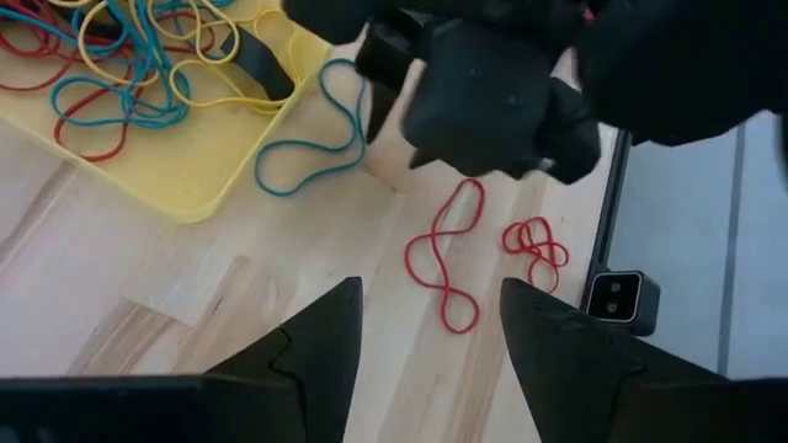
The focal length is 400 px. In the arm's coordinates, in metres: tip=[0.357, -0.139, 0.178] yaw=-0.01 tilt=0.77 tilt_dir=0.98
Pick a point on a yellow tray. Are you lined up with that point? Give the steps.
Yellow tray: pixel (179, 166)
Spot straight below the gripper: (289, 318)
Error right in the picture: about -0.074 m
Error up in the picture: about 0.087 m
Picture right, in the arm's axes = (cos(yaw), sin(yaw)) = (cos(-0.01), sin(-0.01)) = (1.000, -0.010)
Picture up, in the arm's axes = (-sin(yaw), cos(yaw)) = (0.010, 1.000)
Move = error right * picture right + error up * picture up = -0.074 * (1.000, -0.010) + 0.087 * (0.010, 1.000) = (-0.073, 0.088) m
New position = tip + move = (0.357, -0.139) + (-0.073, 0.088) = (0.284, -0.051) m
Distance to move = sqrt((-0.073)^2 + 0.088^2) = 0.114 m
Lined up (within 0.02 m)? 0.114 >= 0.02, so no
